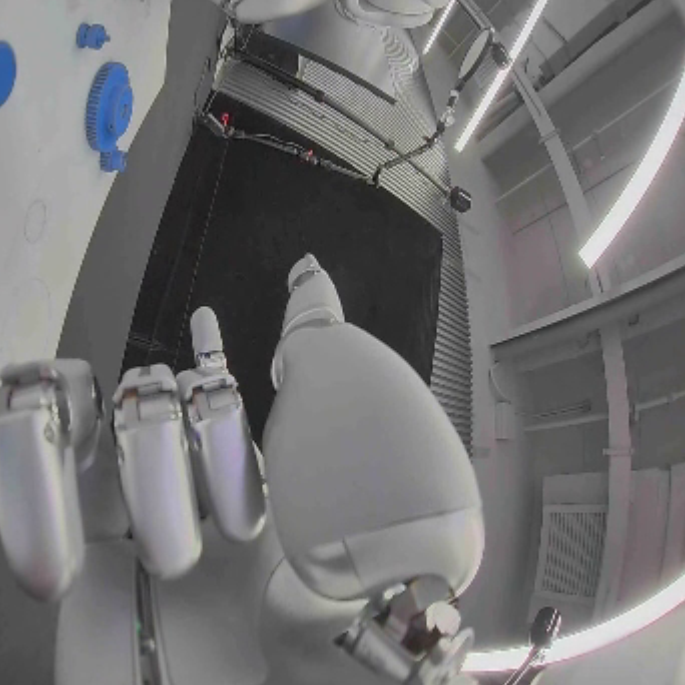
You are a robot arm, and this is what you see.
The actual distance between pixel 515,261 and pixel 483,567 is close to 7.4 feet.
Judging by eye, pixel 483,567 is 5.2 feet from the camera.
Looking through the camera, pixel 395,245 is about 4.1 feet away.
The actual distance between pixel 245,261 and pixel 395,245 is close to 2.3 feet.
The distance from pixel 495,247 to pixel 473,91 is 5.8 feet.
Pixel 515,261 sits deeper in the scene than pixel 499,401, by 2.1 feet.
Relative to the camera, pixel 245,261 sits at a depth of 2.9 feet.
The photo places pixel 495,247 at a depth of 7.9 feet.
